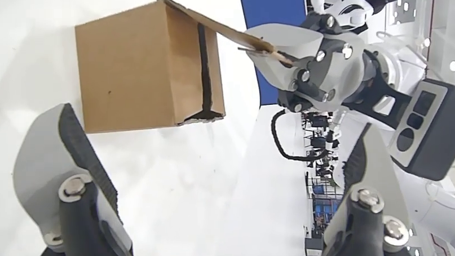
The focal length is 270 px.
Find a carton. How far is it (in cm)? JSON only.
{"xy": [138, 76], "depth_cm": 17.7}
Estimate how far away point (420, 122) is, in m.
0.187
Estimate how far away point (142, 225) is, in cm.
25.3
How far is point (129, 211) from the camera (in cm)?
23.8
